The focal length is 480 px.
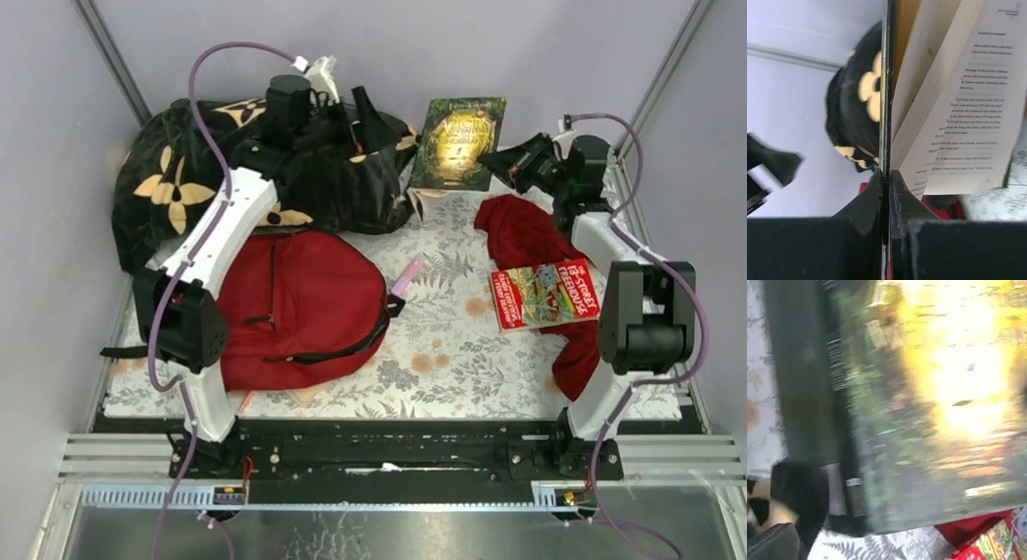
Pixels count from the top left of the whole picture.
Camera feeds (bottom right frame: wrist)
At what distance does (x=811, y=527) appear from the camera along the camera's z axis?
296 mm

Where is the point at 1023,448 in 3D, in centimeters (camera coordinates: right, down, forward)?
(8.9, 1.9, 30.3)

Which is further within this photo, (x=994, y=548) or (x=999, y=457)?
(x=994, y=548)

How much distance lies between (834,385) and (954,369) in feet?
0.243

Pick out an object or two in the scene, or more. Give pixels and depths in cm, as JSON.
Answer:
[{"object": "green book", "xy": [945, 358], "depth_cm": 29.2}]

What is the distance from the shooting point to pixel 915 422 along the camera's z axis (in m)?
0.280

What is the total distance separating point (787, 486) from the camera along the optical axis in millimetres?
310

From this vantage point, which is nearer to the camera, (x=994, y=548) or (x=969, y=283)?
(x=969, y=283)

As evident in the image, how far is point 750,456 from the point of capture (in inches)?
17.85

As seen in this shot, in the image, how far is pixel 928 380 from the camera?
0.286m

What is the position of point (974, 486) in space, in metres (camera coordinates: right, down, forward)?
(0.054, 0.041, 0.287)

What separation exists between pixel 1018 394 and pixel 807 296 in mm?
142

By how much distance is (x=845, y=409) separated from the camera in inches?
10.59

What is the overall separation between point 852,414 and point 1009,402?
0.343 ft

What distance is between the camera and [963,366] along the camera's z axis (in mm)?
296

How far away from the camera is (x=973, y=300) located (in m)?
0.302

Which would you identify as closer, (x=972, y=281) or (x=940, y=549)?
(x=972, y=281)

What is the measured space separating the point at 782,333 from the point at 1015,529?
13.96 inches
